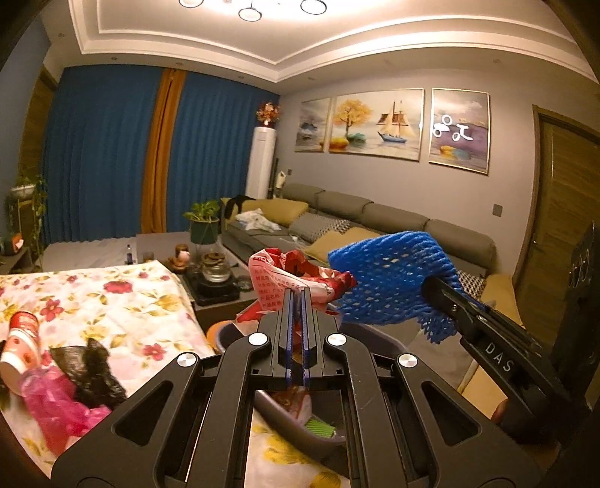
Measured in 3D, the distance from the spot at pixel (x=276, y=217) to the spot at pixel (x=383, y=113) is 1.75 m.
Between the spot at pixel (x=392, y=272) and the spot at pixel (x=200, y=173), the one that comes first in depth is the spot at pixel (x=392, y=272).
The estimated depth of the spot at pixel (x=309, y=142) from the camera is 3.00 m.
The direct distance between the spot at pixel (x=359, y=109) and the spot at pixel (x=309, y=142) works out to 0.91 m.
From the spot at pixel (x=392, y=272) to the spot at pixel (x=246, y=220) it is 2.46 m.
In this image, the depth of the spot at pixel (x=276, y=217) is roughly 2.77 m.
